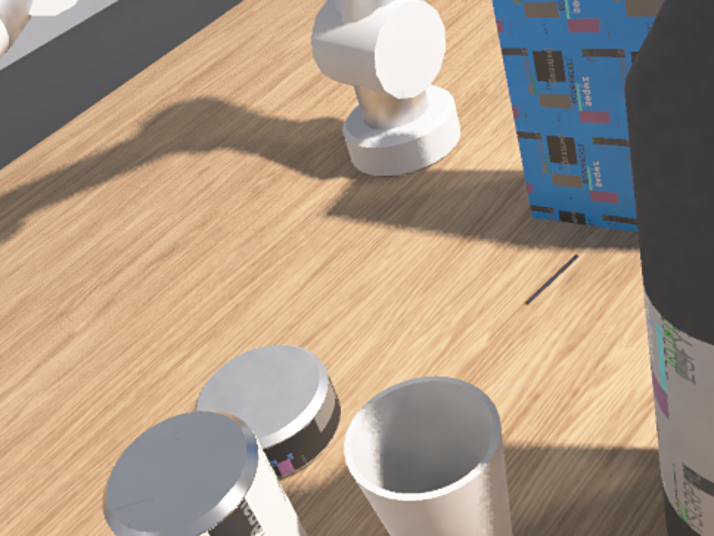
Q1. I'm trying to tell which is farther from the camera, the point at (297,384) or the point at (158,437).
A1. The point at (297,384).

Q2. Distance of the cup located at (431,455) from the lens in cm? Roughly is fine. Don't use digits.
A2. Forty-two centimetres.

Q3. What distance is there between the cup located at (431,455) and the point at (565,9) in cm? Roughly is fine. Don't use digits.
A3. Twenty-seven centimetres.

